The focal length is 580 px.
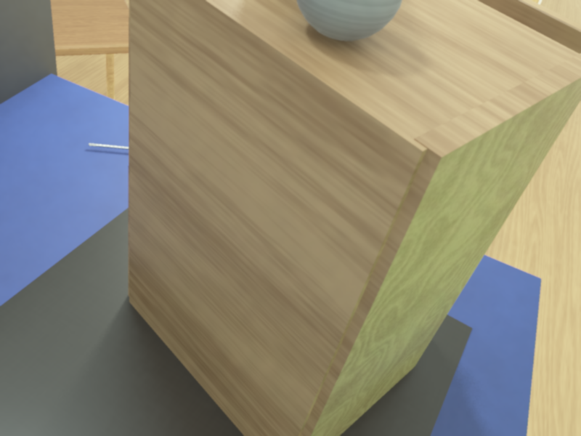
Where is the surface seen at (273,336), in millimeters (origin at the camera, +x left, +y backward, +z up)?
(12, -398, -82)

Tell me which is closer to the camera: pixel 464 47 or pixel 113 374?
pixel 464 47

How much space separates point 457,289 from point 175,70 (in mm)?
286

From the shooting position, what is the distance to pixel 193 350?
50.6cm

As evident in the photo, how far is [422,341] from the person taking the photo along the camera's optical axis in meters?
0.520

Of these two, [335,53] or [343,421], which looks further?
[343,421]

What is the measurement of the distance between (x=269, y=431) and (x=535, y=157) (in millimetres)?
285

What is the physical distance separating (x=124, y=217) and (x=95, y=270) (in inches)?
3.25

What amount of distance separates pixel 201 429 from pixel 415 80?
0.350 m

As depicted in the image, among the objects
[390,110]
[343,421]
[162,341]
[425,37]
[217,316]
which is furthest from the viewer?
[162,341]

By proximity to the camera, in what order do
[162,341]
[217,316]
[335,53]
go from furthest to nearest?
1. [162,341]
2. [217,316]
3. [335,53]

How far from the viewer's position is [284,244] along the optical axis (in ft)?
1.138

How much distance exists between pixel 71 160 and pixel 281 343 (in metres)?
0.435

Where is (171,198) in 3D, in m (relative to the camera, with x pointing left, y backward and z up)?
(0.088, -0.427, 0.014)

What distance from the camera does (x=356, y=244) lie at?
30.1 centimetres

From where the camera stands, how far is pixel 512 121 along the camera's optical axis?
0.949ft

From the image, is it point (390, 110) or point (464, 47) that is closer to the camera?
point (390, 110)

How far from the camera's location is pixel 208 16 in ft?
1.036

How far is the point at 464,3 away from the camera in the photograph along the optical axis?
0.385m

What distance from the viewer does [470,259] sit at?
43.9cm

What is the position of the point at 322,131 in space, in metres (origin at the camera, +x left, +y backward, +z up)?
(-0.016, -0.287, 0.043)

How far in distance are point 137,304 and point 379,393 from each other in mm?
244

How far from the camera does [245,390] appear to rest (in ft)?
1.517
